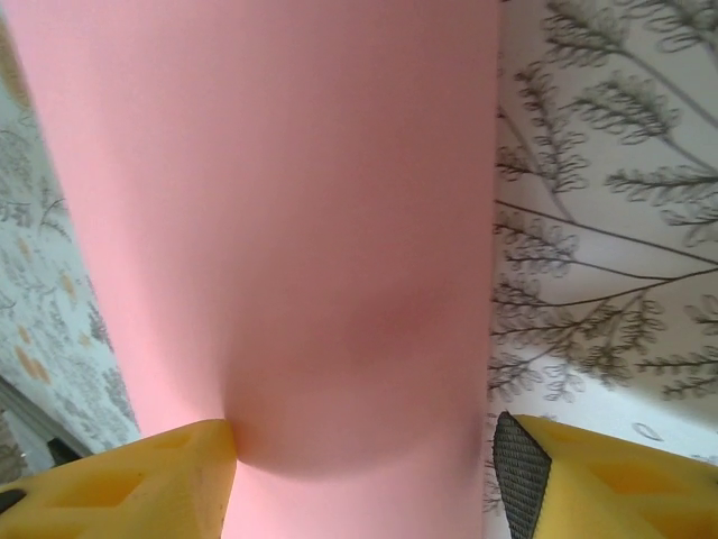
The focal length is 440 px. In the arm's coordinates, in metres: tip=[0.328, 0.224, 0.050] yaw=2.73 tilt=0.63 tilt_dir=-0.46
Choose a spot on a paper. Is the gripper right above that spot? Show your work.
Paper: at (292, 225)
Spot straight below the gripper: (367, 436)
Offset right in the image ≈ -0.007 m
Offset up in the image ≈ 0.049 m
Image right, in the arm's axes = (cos(yaw), sin(yaw)) = (cos(2.73), sin(2.73)) = (-0.916, 0.400)
Image up, in the arm's axes = (-sin(yaw), cos(yaw)) = (-0.400, -0.916)
Move = offset right × image right + offset up × image up = -0.007 × (-0.916, 0.400) + 0.049 × (-0.400, -0.916) = (-0.013, -0.048) m
Target = tip + move = (0.328, 0.224) + (-0.013, -0.048) = (0.315, 0.176) m
Length of the move = √((-0.013)² + (-0.048)²) = 0.050 m
Lined up (within 0.02 m)? 0.050 ≥ 0.02, so no
